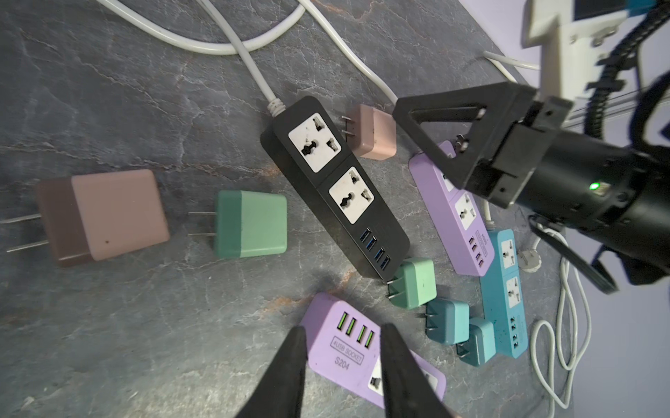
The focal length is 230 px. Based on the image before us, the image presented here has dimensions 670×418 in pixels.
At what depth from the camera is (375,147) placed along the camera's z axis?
0.222m

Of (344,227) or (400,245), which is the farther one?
(400,245)

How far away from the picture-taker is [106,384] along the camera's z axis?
137 millimetres

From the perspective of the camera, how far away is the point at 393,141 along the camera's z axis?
9.30 inches

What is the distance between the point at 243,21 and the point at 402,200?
0.218 m

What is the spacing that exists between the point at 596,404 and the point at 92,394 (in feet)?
2.730

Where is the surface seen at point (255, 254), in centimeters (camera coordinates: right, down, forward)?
(-5.3, 2.8, 16.0)

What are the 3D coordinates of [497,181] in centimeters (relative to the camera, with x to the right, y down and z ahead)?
(10.9, -1.7, 15.6)

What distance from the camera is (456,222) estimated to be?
10.58 inches

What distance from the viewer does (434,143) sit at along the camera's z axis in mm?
173

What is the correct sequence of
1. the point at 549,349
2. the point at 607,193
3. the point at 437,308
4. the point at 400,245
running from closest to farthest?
the point at 607,193 → the point at 400,245 → the point at 437,308 → the point at 549,349

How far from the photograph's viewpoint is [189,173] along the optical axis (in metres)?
0.166

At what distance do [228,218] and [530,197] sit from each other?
0.672ft

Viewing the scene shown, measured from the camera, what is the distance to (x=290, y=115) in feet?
0.574

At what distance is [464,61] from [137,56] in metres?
0.420

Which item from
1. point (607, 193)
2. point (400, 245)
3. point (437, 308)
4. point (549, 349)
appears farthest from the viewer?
point (549, 349)

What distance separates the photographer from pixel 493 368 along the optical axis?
335 mm

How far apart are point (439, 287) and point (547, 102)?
0.710ft

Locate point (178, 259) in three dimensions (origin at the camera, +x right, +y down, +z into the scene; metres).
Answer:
(-0.104, 0.031, 0.159)

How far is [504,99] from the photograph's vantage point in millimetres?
141

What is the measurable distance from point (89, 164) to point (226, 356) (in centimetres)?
14.2

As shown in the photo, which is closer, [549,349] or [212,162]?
[212,162]
